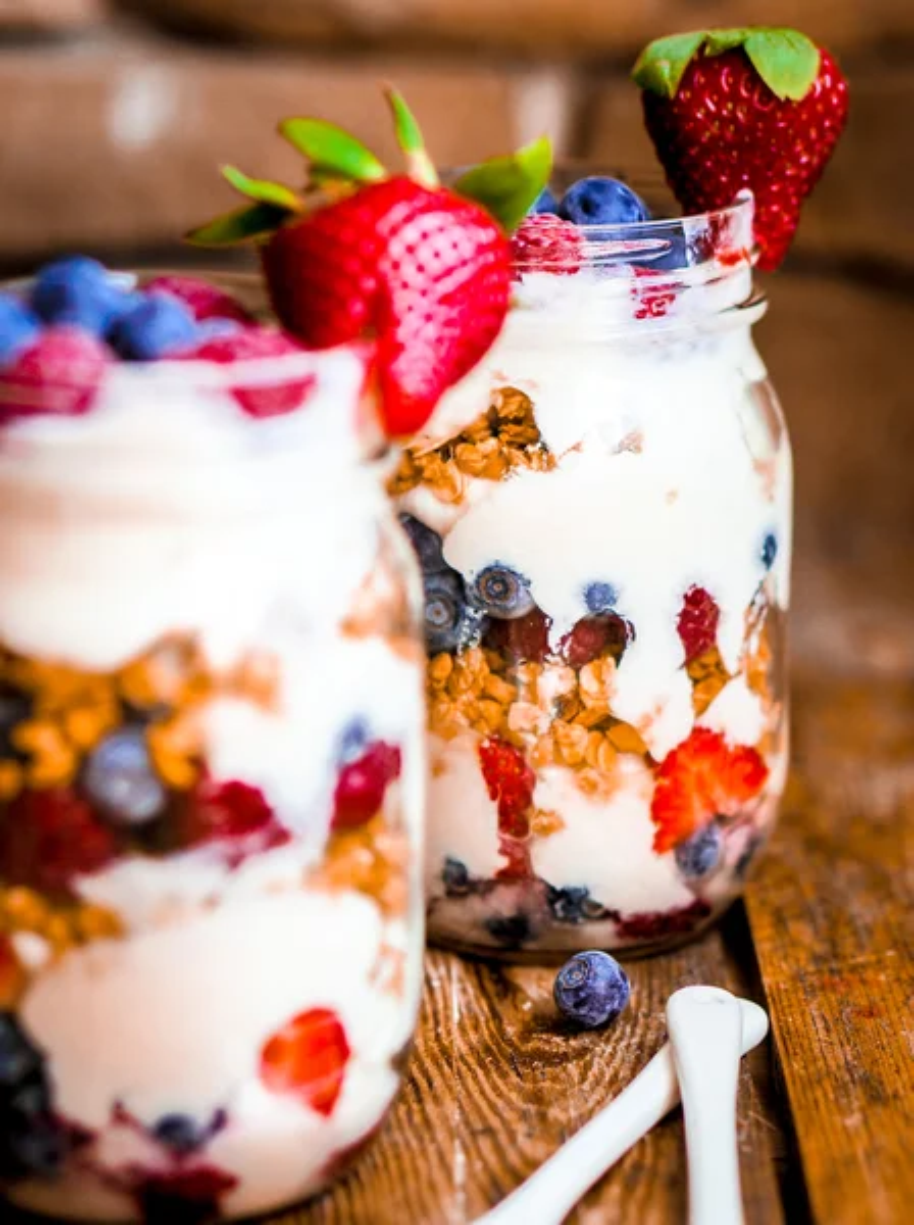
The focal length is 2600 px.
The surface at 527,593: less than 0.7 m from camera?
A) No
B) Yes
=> B) Yes
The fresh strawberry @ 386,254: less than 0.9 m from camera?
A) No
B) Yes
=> B) Yes
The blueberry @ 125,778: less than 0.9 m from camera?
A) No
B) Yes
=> B) Yes
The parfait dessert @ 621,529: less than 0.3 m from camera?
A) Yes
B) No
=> B) No
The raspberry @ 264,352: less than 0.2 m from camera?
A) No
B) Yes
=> A) No
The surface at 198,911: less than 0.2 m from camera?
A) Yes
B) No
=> B) No
